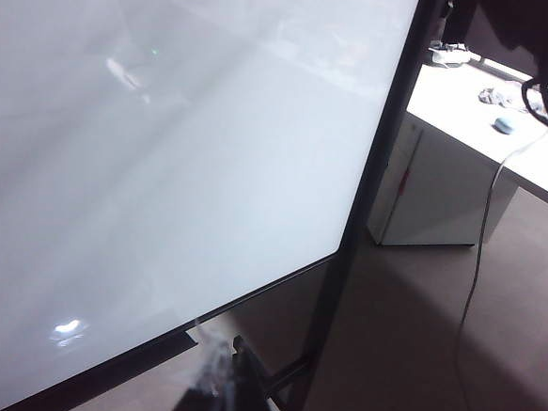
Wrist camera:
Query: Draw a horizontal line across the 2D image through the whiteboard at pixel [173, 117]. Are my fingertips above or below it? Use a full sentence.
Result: The fingertips appear below the whiteboard at pixel [173, 117] in the 2D image.
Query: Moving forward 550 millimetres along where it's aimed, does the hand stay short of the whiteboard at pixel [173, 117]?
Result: No.
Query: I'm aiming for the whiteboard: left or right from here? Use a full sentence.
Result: The lateral correction needed for the whiteboard is to the left.
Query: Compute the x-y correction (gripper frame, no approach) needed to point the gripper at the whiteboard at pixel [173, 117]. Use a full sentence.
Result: The in-plane displacement from the gripper axis to the whiteboard at pixel [173, 117] amounts to 90 millimetres left and 60 millimetres down.
